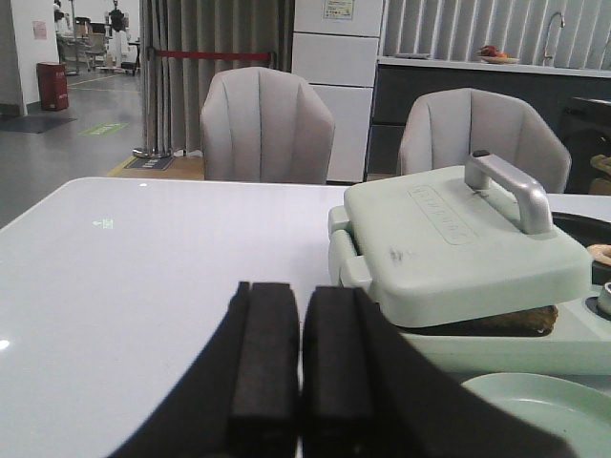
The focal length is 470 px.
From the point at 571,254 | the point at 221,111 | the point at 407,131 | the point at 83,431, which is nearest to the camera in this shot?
the point at 83,431

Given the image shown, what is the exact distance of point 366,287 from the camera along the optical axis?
38.9 centimetres

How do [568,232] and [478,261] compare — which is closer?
[478,261]

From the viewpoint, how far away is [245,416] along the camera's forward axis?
0.234 ft

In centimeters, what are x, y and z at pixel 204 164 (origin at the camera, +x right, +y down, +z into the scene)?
(-35.1, -14.9, 161.9)

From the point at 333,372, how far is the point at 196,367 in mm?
24

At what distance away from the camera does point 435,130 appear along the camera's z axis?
4.523 feet

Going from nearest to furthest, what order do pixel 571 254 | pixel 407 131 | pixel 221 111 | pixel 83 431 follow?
pixel 83 431
pixel 571 254
pixel 407 131
pixel 221 111

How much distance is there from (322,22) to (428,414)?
10.802ft

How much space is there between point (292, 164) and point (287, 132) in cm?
12.2

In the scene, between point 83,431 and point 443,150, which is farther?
point 443,150

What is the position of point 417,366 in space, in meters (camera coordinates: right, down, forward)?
(0.019, 0.027, 0.079)

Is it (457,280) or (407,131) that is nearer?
(457,280)

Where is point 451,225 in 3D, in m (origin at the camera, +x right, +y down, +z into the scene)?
(0.131, 0.016, 0.426)

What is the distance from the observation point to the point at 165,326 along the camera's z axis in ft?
1.482

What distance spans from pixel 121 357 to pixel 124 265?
0.177m

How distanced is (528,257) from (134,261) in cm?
43.7

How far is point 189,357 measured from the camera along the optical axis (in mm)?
412

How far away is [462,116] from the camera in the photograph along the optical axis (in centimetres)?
140.6

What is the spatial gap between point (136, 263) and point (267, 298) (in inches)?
19.91

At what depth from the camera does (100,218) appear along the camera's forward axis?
69.3 cm

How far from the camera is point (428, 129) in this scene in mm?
1367

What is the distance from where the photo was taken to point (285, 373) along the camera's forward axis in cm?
8.1
